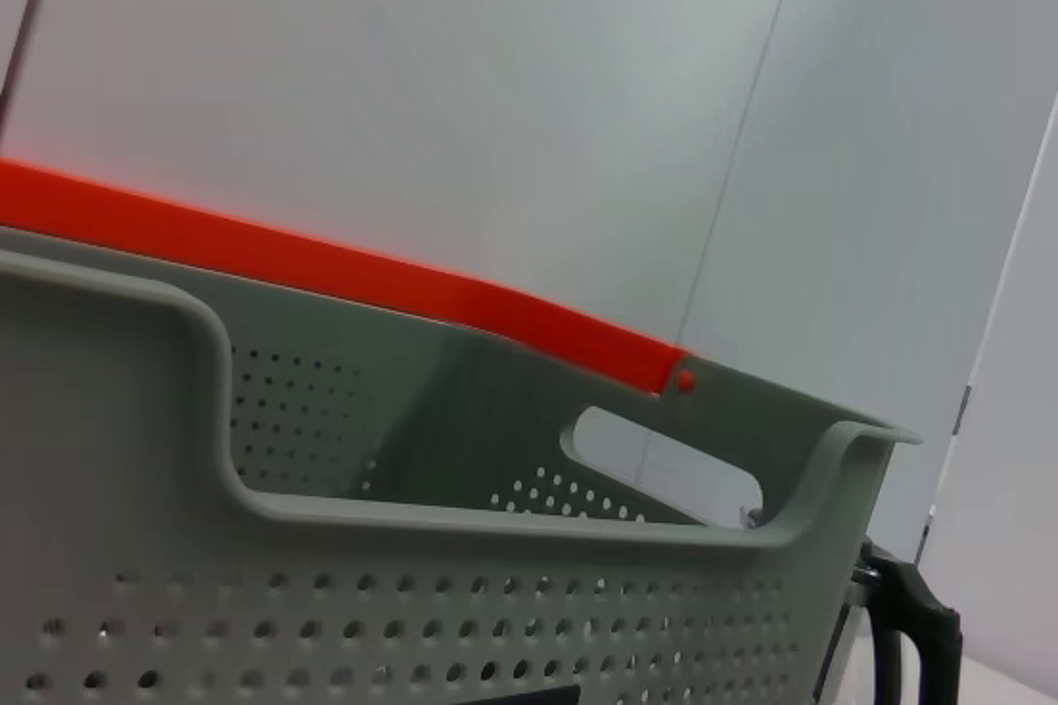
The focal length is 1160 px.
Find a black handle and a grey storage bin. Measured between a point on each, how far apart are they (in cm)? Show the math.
Black handle: at (903, 604), depth ≈ 55.1 cm
Grey storage bin: at (370, 573), depth ≈ 24.6 cm
Offset across the image ≈ 21.9 cm
Depth offset = 55.1 - 24.6 = 30.5 cm
Total distance = √(offset across the image² + depth offset²) = √(21.9² + 30.5²) = 37.5 cm
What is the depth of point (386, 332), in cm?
53.2
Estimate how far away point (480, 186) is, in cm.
57.0
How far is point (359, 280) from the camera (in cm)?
52.3
